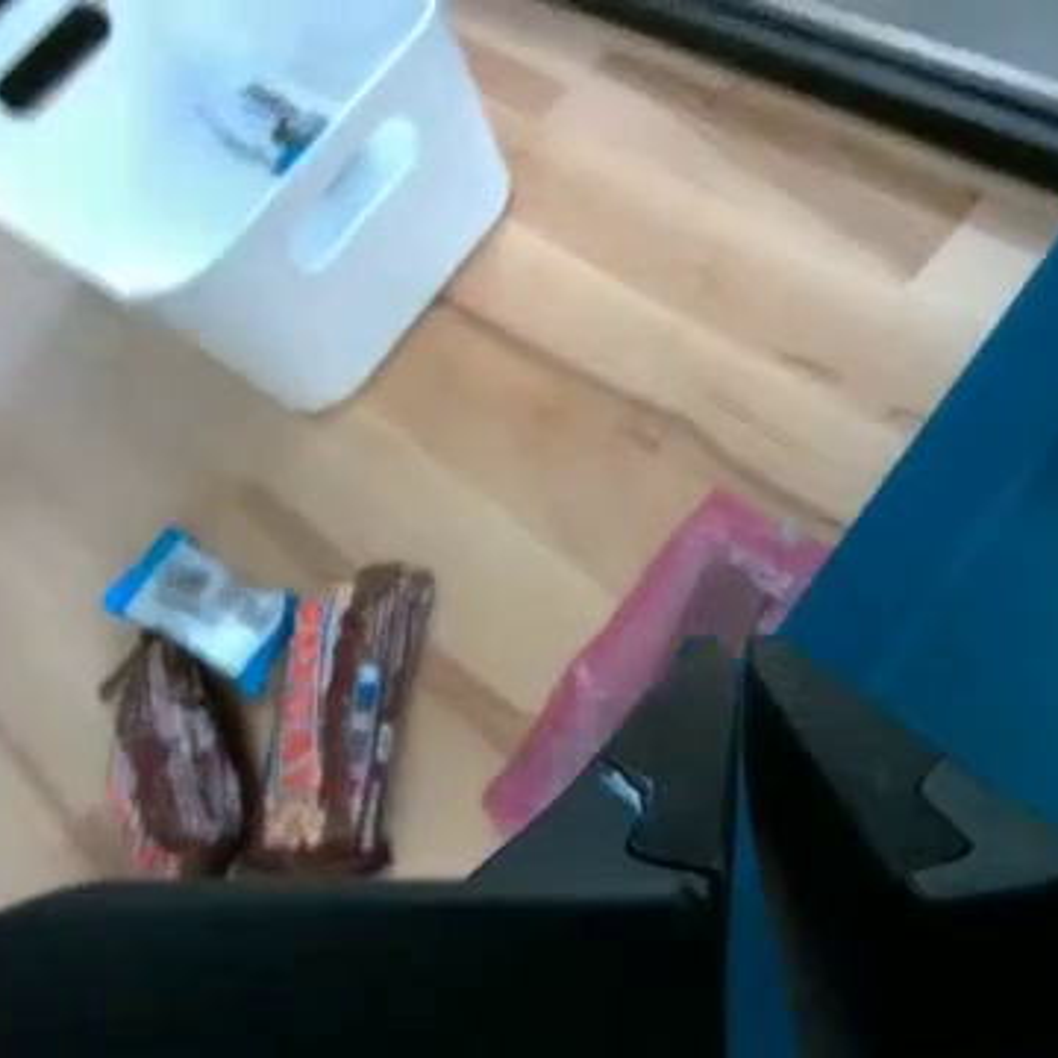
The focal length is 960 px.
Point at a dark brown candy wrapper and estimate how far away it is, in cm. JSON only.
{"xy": [360, 633], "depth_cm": 27.0}
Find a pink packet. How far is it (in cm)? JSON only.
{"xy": [724, 533], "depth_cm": 28.1}
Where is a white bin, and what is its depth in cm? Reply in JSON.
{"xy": [289, 265], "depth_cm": 29.0}
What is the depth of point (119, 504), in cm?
35.1
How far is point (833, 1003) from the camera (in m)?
0.073
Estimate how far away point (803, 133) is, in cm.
33.9
